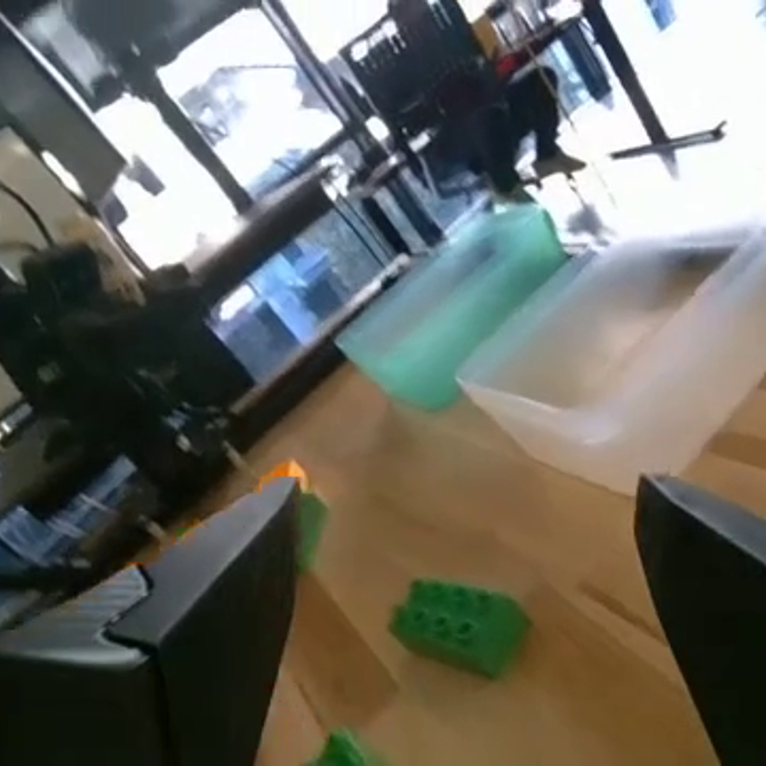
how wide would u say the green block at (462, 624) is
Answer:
3.5 centimeters
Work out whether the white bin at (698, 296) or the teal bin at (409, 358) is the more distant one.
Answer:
The teal bin
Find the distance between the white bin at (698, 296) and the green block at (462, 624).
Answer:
18.0 centimeters
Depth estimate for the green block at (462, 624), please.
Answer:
30.7 centimeters
